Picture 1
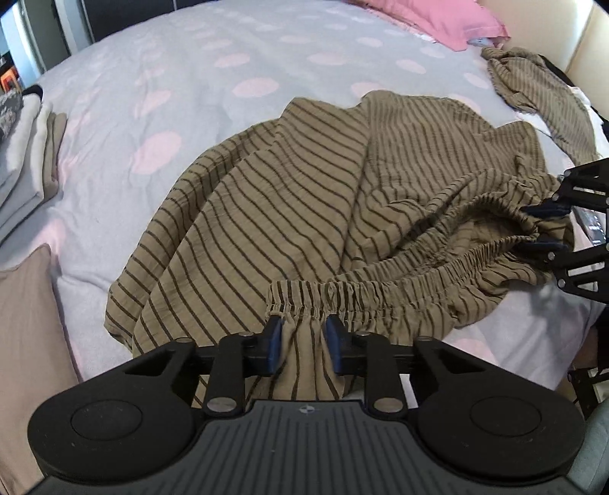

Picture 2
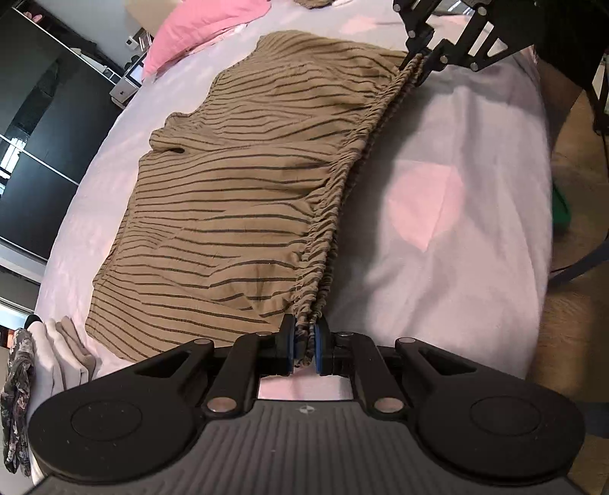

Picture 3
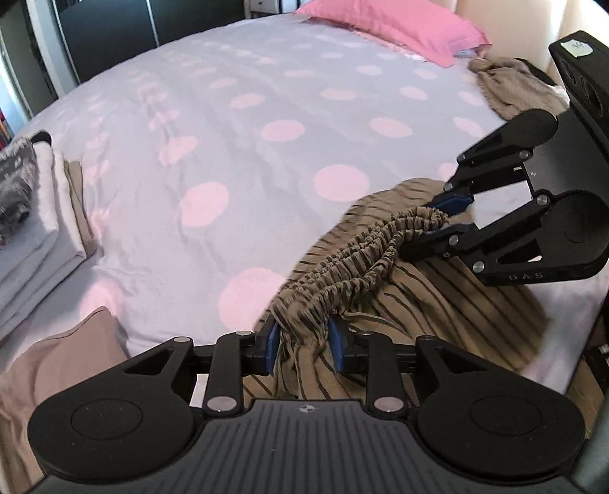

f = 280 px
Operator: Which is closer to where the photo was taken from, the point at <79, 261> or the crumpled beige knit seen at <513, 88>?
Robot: The point at <79, 261>
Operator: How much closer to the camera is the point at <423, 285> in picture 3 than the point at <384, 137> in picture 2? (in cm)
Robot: 5.9cm
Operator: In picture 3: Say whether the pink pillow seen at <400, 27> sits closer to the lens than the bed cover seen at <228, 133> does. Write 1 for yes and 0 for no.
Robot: 0
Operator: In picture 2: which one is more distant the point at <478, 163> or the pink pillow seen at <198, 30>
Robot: The pink pillow seen at <198, 30>
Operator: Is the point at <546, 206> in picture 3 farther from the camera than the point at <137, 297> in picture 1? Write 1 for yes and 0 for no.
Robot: 0
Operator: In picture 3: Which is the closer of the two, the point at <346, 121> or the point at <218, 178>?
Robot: The point at <218, 178>
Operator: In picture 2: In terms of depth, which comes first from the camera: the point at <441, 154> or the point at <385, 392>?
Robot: The point at <385, 392>
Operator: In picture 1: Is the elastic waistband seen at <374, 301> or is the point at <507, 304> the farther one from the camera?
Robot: The point at <507, 304>
